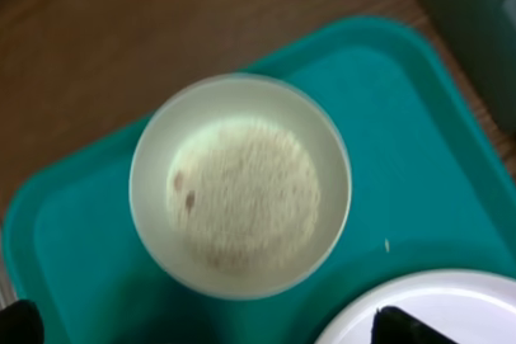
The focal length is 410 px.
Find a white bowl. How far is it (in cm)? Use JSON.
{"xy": [239, 94], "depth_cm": 23.2}
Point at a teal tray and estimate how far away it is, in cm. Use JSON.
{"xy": [440, 206], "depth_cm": 25.3}
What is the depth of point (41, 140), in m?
0.30
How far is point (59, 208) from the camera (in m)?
0.28
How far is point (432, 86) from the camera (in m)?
0.25
